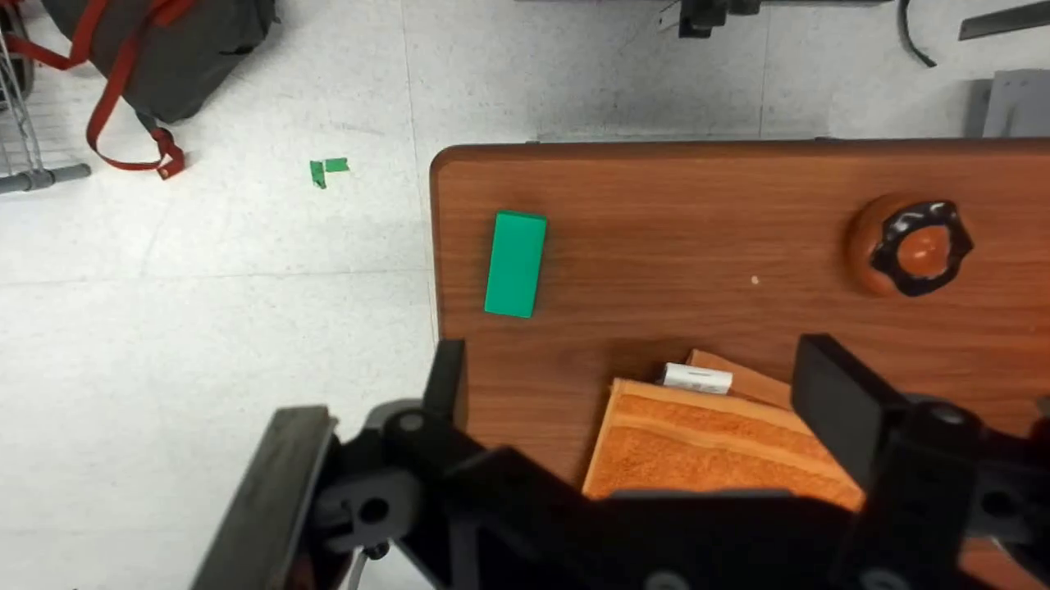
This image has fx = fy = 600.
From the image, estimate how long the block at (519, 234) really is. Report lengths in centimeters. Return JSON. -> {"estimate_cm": 6.0}
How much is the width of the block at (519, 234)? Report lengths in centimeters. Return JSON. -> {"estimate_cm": 2.8}
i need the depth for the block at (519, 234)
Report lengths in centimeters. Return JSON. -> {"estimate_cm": 33.7}
